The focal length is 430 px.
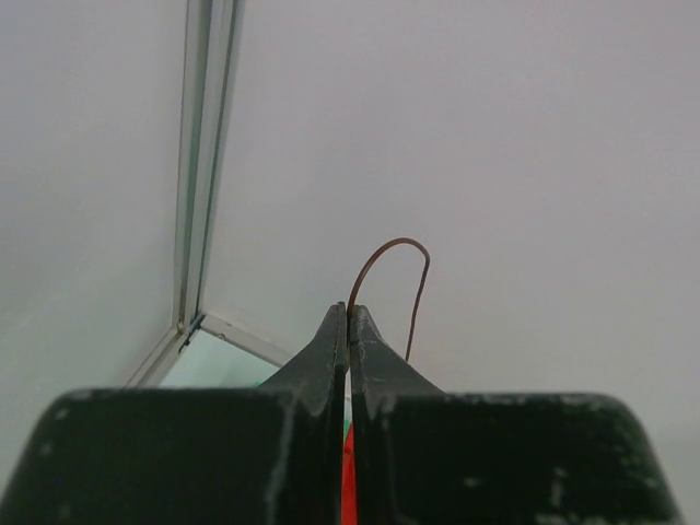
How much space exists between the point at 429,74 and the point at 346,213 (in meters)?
0.156

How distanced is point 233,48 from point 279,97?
51 mm

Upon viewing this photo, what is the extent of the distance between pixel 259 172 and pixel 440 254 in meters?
0.197

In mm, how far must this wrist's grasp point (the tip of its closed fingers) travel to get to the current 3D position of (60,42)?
211

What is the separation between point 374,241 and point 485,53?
0.201m

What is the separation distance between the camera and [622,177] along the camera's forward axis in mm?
322

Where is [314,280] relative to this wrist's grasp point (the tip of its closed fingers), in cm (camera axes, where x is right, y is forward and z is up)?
(-4.5, 35.9, 0.0)

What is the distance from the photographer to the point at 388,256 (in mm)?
447

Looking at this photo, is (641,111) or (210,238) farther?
(210,238)

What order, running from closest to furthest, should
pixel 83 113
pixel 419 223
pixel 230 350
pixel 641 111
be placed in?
pixel 83 113
pixel 641 111
pixel 419 223
pixel 230 350

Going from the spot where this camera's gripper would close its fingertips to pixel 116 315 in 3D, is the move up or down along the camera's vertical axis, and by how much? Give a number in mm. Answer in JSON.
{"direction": "down", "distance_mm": 33}

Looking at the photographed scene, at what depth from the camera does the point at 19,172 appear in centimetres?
23.0

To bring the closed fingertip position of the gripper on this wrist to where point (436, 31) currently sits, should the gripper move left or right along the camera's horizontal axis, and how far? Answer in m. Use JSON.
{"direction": "right", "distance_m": 0.060}

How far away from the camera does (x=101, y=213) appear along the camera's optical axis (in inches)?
12.78

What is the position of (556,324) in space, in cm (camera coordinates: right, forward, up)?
(20.7, 43.5, -6.0)

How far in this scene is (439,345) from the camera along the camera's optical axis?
0.515 metres

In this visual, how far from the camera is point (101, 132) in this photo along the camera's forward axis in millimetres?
279

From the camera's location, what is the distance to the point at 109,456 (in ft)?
0.103

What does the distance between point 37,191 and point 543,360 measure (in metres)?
0.482

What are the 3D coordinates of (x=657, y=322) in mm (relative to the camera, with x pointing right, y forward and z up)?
(284, 395, -52)

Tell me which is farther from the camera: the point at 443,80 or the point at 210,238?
the point at 210,238

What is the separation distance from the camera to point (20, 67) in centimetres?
20.3

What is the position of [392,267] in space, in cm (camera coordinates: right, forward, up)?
(4.1, 45.6, -0.1)

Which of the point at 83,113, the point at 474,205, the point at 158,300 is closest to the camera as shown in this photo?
the point at 83,113

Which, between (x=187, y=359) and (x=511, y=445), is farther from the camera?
(x=187, y=359)

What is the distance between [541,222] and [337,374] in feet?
1.079

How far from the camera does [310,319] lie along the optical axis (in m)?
0.563
